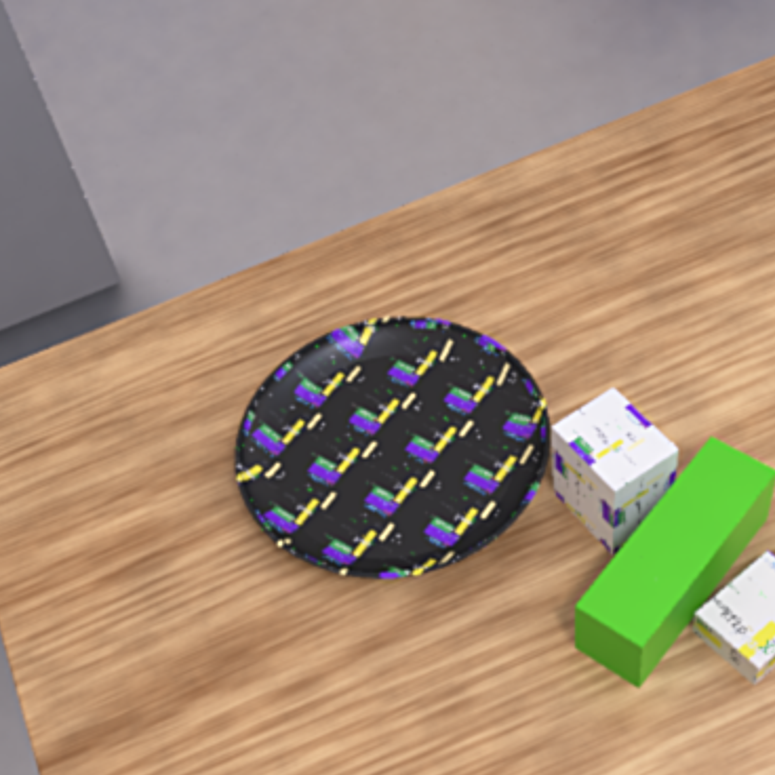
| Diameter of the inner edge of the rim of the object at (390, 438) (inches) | 9.4 |
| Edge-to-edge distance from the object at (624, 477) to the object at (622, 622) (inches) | 0.2 |
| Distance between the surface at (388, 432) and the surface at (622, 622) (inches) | 10.6 |
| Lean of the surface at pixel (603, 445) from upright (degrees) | 90 |
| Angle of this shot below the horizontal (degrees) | 52 |
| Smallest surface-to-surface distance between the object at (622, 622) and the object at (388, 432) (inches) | 3.4 |
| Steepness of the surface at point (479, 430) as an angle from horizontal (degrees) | 0 |
